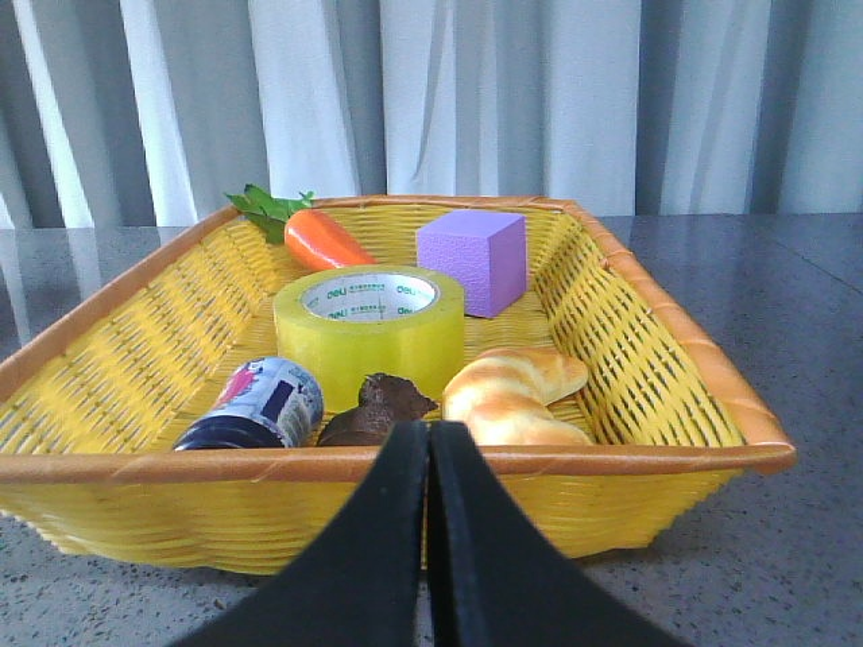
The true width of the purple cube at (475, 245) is 8.0 centimetres.
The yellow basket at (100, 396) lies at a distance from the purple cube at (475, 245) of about 24.7 centimetres.
